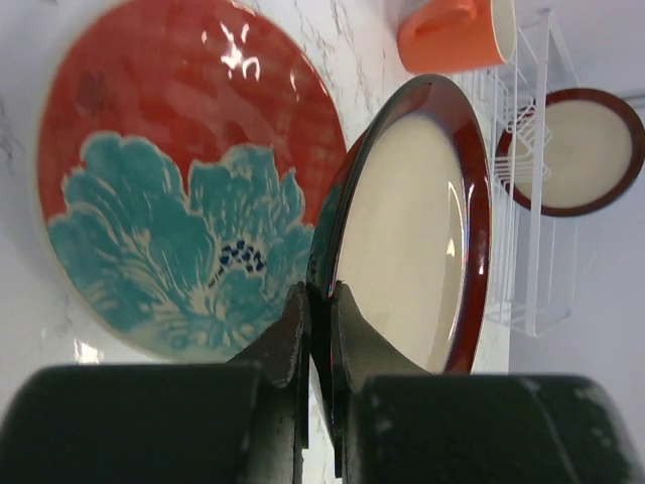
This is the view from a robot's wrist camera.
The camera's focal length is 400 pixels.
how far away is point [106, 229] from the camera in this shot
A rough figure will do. 19 cm
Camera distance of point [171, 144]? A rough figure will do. 22 cm
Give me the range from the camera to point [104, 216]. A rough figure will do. 19 cm
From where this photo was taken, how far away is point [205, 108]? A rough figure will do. 23 cm
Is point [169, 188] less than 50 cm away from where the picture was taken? yes
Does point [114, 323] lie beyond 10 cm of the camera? yes
